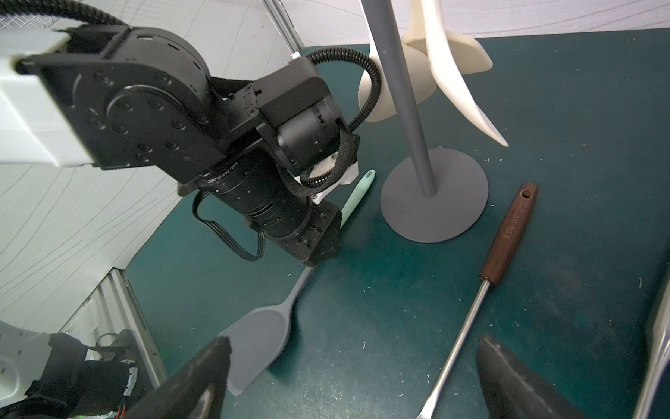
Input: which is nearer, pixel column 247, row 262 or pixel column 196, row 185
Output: Pixel column 196, row 185.
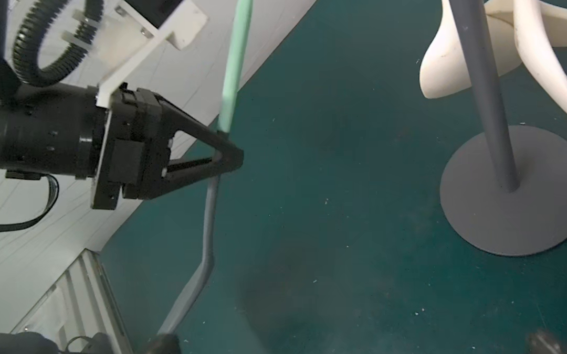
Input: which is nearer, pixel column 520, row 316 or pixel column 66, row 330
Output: Pixel column 520, row 316.
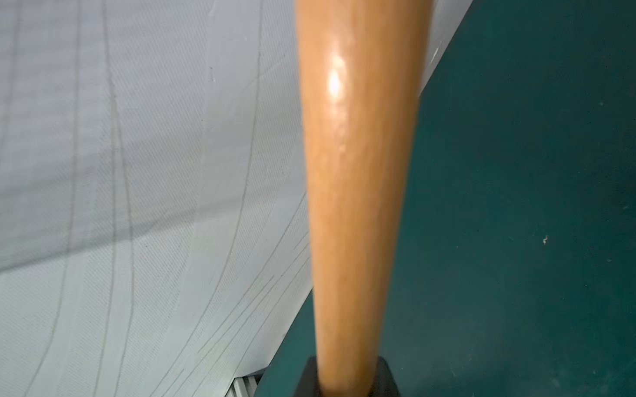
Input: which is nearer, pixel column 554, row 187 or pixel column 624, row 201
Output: Pixel column 624, row 201.
